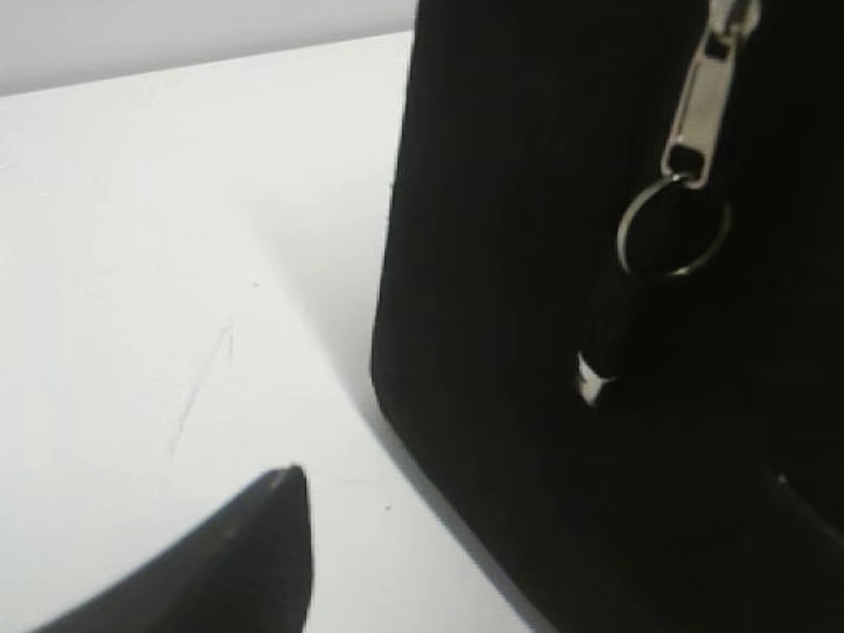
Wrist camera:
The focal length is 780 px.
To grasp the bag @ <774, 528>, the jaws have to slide right.
